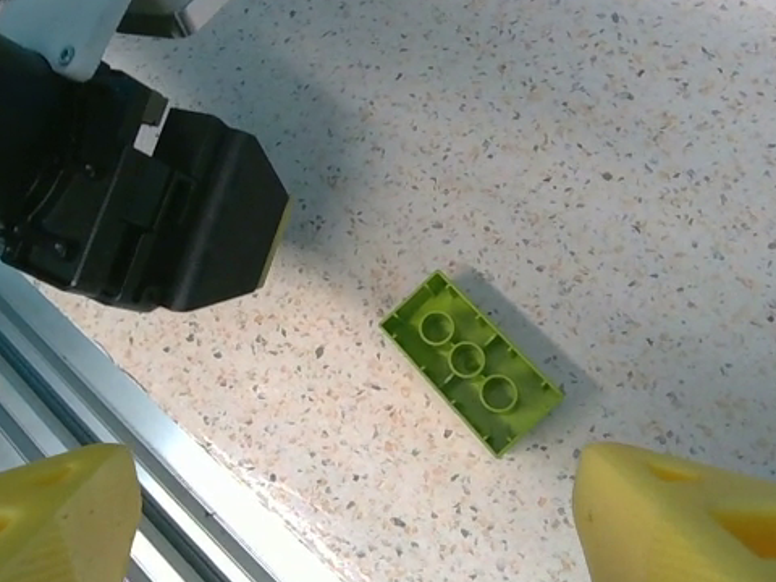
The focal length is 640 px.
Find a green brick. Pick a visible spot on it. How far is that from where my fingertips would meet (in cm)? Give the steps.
Where the fingertips would meet: pixel (354, 476), depth ≈ 9.3 cm
Green brick: pixel (477, 371), depth ≈ 22.4 cm
Forward = object depth − fingertip depth = 22.4 − 9.3 = 13.1 cm
Right of the fingertips ≈ 4.6 cm
Down from the fingertips ≈ 1.1 cm
Total distance = √(forward² + right² + down²) = √(13.1² + 4.6² + 1.1²) = 13.9 cm
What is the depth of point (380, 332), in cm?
26.1
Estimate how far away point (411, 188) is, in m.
0.277
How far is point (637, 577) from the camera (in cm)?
7.5
